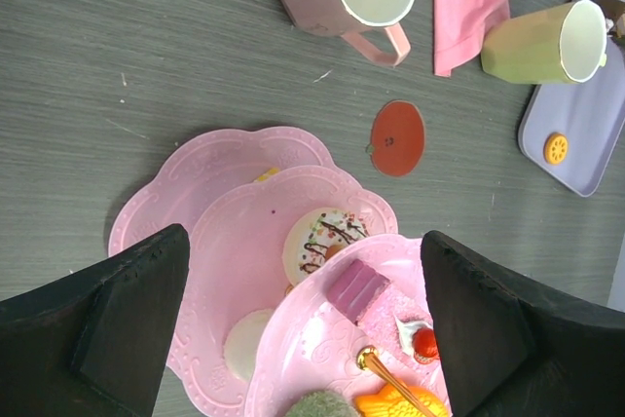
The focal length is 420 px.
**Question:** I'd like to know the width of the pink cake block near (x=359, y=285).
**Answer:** 2.1cm.

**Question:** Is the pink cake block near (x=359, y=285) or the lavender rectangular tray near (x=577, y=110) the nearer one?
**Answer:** The pink cake block.

